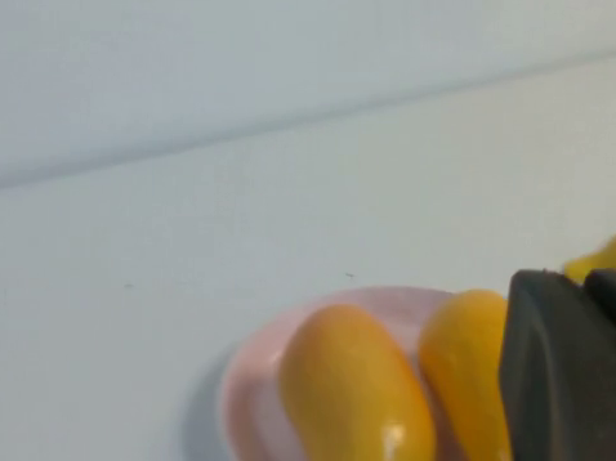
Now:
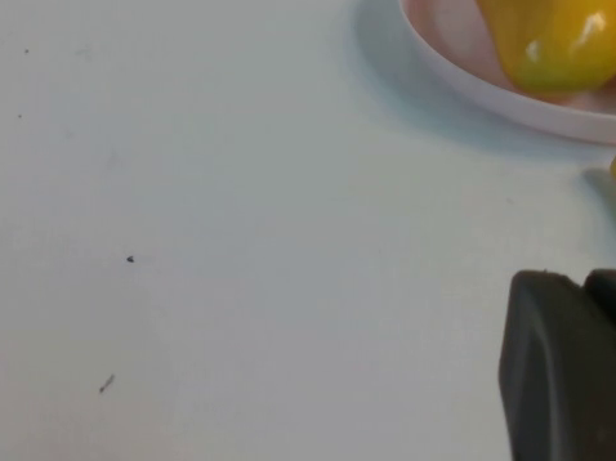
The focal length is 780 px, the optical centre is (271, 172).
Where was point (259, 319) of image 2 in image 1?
out of view
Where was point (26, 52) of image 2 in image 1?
out of view
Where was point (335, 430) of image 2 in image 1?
out of view
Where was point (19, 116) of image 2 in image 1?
out of view
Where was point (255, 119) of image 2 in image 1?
out of view
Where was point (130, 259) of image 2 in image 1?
out of view
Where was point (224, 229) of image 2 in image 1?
out of view
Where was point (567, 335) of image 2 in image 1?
on the gripper
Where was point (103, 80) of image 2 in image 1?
out of view
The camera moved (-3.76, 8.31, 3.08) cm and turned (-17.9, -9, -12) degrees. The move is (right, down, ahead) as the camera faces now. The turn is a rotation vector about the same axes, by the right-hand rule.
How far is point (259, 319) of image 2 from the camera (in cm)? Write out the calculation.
Same point in image 1: out of view, so can't triangulate
Depth ~ 26.6 cm
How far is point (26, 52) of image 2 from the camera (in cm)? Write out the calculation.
Same point in image 1: out of view, so can't triangulate
Depth ~ 39.0 cm
